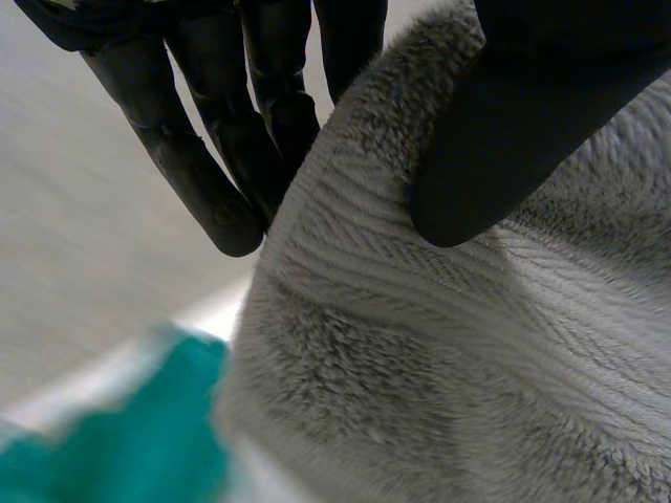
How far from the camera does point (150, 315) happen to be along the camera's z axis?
1.772ft

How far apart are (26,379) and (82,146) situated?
29.4 centimetres

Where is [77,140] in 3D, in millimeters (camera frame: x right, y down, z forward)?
(-296, -130, 466)

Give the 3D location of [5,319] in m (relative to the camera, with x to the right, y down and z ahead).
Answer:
(-0.388, 0.075, 0.478)

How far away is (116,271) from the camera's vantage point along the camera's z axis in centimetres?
51.2

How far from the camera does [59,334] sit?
503 millimetres

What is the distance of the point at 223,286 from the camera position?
0.570m

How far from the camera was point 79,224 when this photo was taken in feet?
1.591

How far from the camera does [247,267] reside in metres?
0.577

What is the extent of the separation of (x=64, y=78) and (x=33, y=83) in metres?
0.031

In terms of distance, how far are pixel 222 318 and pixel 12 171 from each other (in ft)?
0.953

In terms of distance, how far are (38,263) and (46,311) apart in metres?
0.060

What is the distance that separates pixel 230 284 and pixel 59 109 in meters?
0.285

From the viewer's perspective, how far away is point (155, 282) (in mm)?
533

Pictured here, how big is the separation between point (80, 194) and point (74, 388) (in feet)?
0.821

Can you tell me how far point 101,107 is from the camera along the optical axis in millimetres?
468

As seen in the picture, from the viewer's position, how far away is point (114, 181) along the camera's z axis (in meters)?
0.489

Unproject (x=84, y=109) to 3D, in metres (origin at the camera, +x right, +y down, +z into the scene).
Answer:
(-0.286, -0.165, 0.462)
